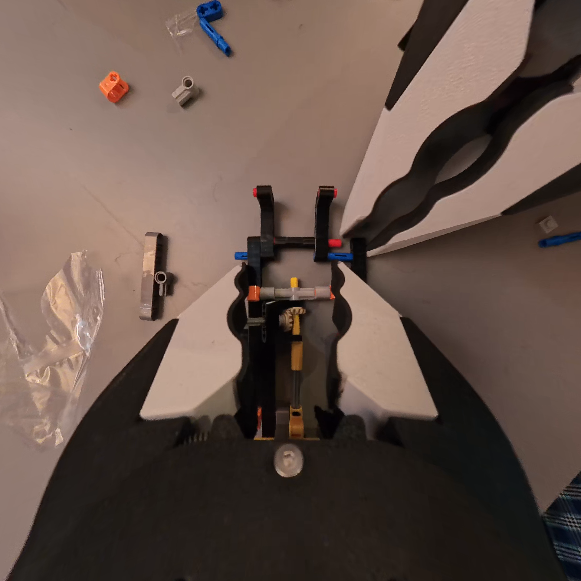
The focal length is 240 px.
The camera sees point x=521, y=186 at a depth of 93 millimetres.
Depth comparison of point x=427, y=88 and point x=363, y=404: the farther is point x=427, y=88.
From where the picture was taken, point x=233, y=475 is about 47 millimetres away.
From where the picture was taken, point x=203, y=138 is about 155 millimetres away.
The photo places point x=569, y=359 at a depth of 148 millimetres.
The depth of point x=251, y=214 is 155 millimetres.
